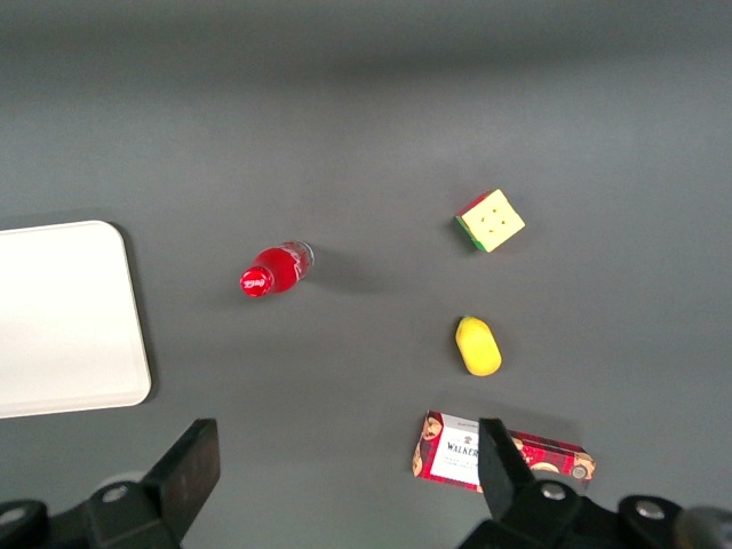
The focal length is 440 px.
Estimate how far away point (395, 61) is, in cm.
56.1
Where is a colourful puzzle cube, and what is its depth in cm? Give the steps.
Location: (488, 220)
Edges: (469, 235), (510, 205)
Size in the image = sqrt((510 - 469)^2 + (235 - 205)^2) = 51 px
Actual size ≈ 5.9 cm
Distance = focal length * actual size / size in the image = 440 * 5.9 / 51 = 50.9 cm
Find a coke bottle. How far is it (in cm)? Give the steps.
Location: (278, 268)
Edges: (269, 248), (284, 291)
Size in the image = sqrt((284 - 269)^2 + (291 - 248)^2) = 46 px
Actual size ≈ 5.2 cm
Distance = focal length * actual size / size in the image = 440 * 5.2 / 46 = 49.7 cm
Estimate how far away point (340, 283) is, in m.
0.61
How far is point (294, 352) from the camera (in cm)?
62.3
